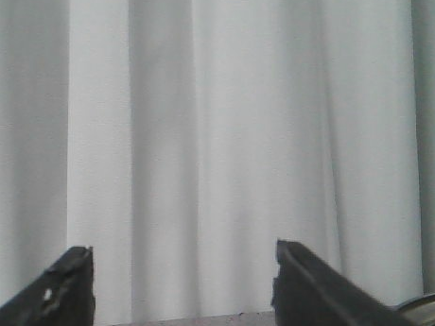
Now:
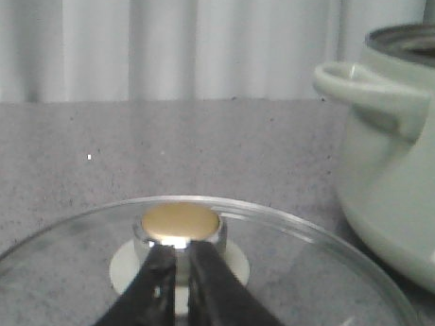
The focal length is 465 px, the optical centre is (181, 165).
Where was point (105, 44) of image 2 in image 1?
[108, 269]
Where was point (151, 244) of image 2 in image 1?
out of view
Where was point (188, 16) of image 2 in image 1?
[189, 236]
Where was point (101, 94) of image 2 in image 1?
[104, 318]
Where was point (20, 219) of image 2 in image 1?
out of view
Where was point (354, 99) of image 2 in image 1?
out of view
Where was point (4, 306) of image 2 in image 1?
out of view
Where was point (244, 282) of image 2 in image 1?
out of view
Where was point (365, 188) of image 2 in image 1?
out of view
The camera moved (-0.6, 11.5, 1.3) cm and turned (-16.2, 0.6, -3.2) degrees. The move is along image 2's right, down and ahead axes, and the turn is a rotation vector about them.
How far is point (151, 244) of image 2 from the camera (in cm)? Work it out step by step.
Same point in image 1: out of view, so can't triangulate
Estimated depth ~ 21.6 cm
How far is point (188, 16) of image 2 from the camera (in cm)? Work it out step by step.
Same point in image 1: (189, 236)
Lens distortion: small
With the camera's turn undone = (189, 236) rotated by (16.2, -0.6, 3.2) degrees = (184, 104)
Disparity in y = 104 - 16 = 88 px
Pixels from centre = 104 - 165 = -61 px
Depth = (focal length * move down - pixels from centre * move ahead) / disparity = (465 * 11.5 - (-61) * 1.3) / 88 = (5347.5 - (-79.3)) / 88 = 5426.8 / 88 = 61.7 cm
